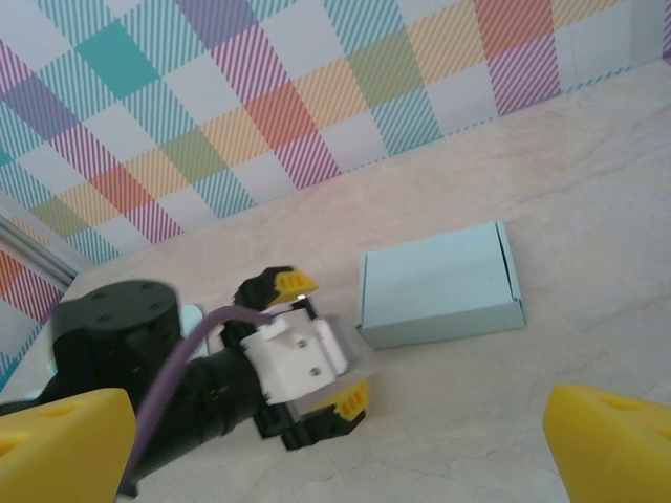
> How far is the surface at column 585, row 264 from me, looking through this camera? Give it in millimeters. Answer in a sentence.
The range from the camera to the surface at column 585, row 264 is 389 millimetres.
> From this vantage point, how far off is the surface at column 38, row 259? Give it in millimeters. Answer in a sentence.
In camera coordinates, the surface at column 38, row 259 has a depth of 882 millimetres.
> If I'm looking through this camera, how far away is the surface at column 388, row 325? Give it in millimeters. Answer in a sentence.
The surface at column 388, row 325 appears at a camera distance of 396 millimetres.
> Judging by depth only, is the surface at column 73, row 302 nearer to the viewer than the surface at column 596, row 173?
yes
> What's the range from the camera to the surface at column 113, row 353? Give it in millimeters. Answer in a sentence.
The camera is separated from the surface at column 113, row 353 by 223 millimetres.
> Kindly provide the distance between the surface at column 73, row 302 and the surface at column 596, row 173. Give it in millimeters. Answer in a sentence.
From the surface at column 73, row 302 to the surface at column 596, row 173 it is 509 millimetres.
> depth of the surface at column 518, row 235
Give it in millimeters. Answer in a sentence.
From the viewpoint of this photo, the surface at column 518, row 235 is 447 millimetres away.
> How far is the surface at column 113, row 353 located from the surface at column 388, row 325? Give it in millimeters. Answer in a sentence.
Taking depth into account, the surface at column 113, row 353 and the surface at column 388, row 325 are 246 millimetres apart.
